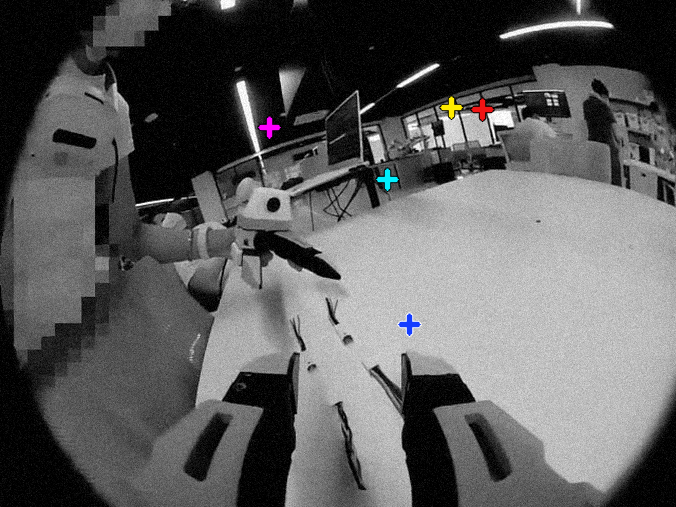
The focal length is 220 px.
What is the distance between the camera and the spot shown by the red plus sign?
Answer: 3.75 metres
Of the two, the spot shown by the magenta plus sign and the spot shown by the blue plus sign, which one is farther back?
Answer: the spot shown by the magenta plus sign
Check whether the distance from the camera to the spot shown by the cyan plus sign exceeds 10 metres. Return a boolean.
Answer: false
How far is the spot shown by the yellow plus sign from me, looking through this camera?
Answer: 4.47 metres
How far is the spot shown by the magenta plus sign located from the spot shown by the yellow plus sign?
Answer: 4.73 metres
